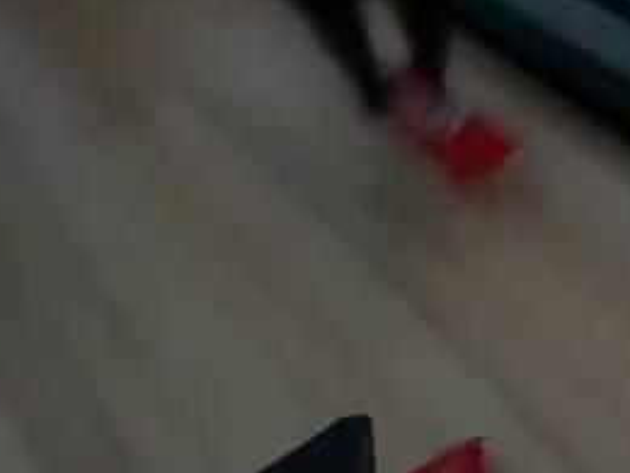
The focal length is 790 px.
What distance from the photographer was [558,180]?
34.5 cm

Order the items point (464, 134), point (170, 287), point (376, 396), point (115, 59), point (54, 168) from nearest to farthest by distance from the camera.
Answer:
1. point (376, 396)
2. point (464, 134)
3. point (170, 287)
4. point (54, 168)
5. point (115, 59)

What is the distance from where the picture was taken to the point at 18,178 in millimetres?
425

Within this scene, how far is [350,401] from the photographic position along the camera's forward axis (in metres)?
0.30

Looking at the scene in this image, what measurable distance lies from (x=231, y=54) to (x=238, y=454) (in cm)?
24.4

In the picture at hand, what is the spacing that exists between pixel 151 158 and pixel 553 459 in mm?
250

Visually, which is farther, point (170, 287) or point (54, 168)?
point (54, 168)

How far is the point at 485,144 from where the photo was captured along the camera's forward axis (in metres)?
0.33

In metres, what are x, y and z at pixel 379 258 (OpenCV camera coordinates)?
(0.028, 0.009, 0.338)

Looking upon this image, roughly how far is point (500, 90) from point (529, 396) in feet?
0.57

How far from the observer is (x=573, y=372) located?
11.01 inches

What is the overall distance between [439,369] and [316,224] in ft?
0.32

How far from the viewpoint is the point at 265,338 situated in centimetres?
32.4

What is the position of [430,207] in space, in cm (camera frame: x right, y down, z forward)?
(5.2, -1.3, 35.2)

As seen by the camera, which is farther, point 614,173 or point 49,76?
point 49,76

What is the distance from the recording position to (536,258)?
31.9 centimetres

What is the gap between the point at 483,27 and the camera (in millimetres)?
408

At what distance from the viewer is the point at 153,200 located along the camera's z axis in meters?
0.39

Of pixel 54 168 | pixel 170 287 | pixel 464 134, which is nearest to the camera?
pixel 464 134

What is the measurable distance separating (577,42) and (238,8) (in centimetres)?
20.6

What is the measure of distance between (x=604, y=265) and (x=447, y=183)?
0.277ft

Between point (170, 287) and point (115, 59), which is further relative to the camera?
point (115, 59)

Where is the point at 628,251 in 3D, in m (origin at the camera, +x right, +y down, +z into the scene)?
(0.129, 0.005, 0.310)
